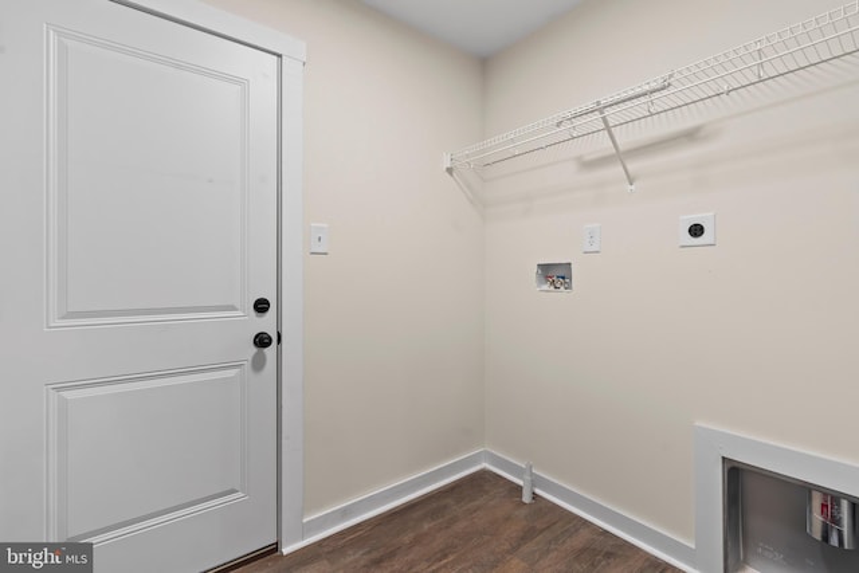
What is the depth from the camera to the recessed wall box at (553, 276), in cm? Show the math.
Opposite edges: (535, 276), (572, 276)
Physical size across the view ≈ 17.8 cm
Size in the image = 572 - 535 = 37 px
Focal length ≈ 400 px
Distance = focal length × physical size / size in the image = 400 × 17.8 / 37 = 192.4 cm
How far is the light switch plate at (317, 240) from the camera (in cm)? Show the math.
Opposite edges: (319, 223), (319, 254)
Physical size across the view ≈ 12.9 cm
Size in the image = 254 - 223 = 31 px
Distance = focal length × physical size / size in the image = 400 × 12.9 / 31 = 166.5 cm
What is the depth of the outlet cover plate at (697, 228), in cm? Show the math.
Opposite edges: (679, 230), (715, 230)
Physical size across the view ≈ 13.0 cm
Size in the image = 715 - 679 = 36 px
Distance = focal length × physical size / size in the image = 400 × 13.0 / 36 = 144.4 cm
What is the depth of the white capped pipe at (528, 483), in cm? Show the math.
Opposite edges: (528, 463), (527, 503)
Physical size across the view ≈ 19.0 cm
Size in the image = √((528 - 527)² + (503 - 463)²) = 40 px
Distance = focal length × physical size / size in the image = 400 × 19.0 / 40 = 190.0 cm
